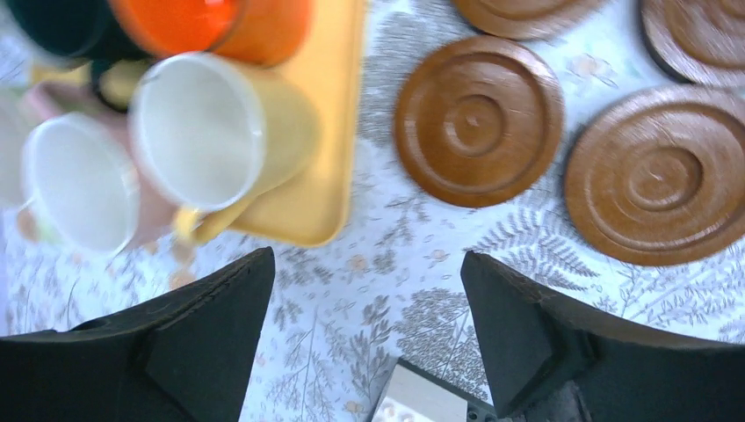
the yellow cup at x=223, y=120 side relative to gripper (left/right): left
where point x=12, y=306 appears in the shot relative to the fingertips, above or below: below
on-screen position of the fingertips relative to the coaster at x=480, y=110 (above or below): below
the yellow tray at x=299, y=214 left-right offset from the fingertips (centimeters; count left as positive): +5.9
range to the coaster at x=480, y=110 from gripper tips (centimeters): 14.9
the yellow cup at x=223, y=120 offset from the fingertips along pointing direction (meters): 0.136
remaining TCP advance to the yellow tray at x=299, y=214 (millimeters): 116
